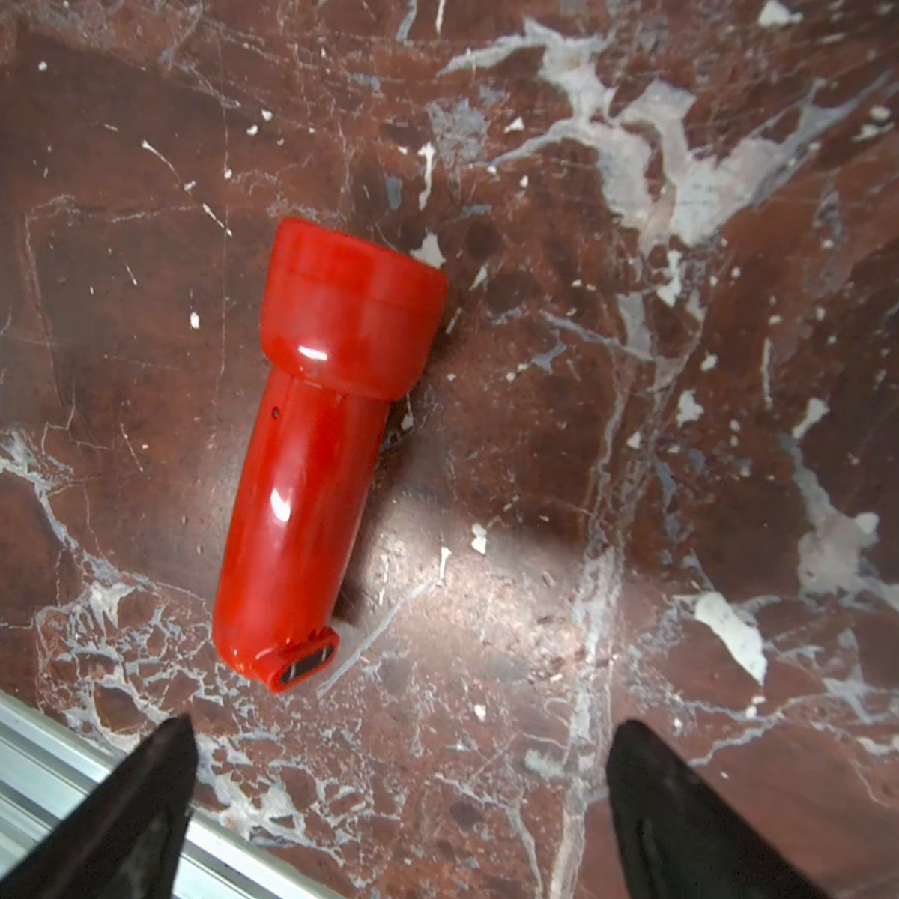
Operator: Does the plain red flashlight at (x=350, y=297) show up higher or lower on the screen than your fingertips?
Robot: In the picture, the plain red flashlight at (x=350, y=297) appears higher than the fingertips.
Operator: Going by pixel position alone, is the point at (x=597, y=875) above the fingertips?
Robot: No.
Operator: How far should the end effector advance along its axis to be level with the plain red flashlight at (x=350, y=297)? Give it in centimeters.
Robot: The gripper's remaining advance to be level with the plain red flashlight at (x=350, y=297) is 5.3 centimeters.
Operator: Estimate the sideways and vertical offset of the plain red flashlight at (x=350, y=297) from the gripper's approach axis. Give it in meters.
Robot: To line the gripper up with the plain red flashlight at (x=350, y=297) in its own frame, it should move 0.011 meters left and 0.066 meters up.
